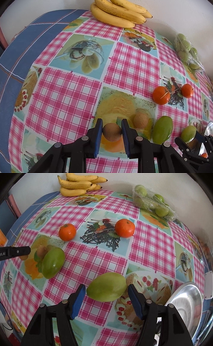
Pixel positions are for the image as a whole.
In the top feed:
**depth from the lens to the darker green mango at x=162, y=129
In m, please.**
roughly 0.117 metres

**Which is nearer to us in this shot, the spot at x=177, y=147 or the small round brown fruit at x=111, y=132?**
the small round brown fruit at x=111, y=132

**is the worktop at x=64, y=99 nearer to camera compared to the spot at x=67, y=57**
yes

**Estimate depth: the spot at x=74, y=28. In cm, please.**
roughly 22.4 centimetres

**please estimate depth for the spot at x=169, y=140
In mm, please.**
roughly 138 millimetres

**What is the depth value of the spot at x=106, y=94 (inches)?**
roughly 6.2 inches

